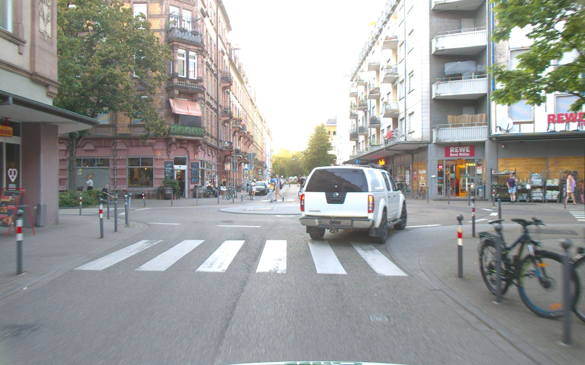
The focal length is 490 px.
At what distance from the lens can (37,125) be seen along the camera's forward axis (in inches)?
565

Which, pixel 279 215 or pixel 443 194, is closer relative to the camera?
pixel 279 215

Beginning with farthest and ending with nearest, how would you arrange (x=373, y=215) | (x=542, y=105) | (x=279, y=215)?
(x=279, y=215), (x=542, y=105), (x=373, y=215)

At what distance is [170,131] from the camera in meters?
37.2

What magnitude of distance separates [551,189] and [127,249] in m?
24.5

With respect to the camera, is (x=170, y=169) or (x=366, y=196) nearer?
(x=366, y=196)

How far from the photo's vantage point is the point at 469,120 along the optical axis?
30.2 meters

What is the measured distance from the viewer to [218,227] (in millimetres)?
14827

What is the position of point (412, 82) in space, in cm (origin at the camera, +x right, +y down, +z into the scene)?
(834, -668, 3564)

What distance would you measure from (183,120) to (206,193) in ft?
22.2

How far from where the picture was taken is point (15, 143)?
14061mm

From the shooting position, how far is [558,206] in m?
23.7

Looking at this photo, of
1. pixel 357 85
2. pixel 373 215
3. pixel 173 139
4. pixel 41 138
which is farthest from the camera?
pixel 357 85

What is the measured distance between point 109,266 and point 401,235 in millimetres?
7698

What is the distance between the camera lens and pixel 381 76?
4660cm

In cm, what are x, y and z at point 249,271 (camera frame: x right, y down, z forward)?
(-78, 145, 813)

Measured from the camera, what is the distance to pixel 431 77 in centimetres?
3194

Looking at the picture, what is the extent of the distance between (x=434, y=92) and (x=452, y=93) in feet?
4.21

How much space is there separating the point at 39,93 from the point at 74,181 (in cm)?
1894

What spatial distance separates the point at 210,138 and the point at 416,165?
1943cm

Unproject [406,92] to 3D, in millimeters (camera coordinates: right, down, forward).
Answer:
(8028, -6083, 36202)

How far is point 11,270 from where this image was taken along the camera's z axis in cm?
780
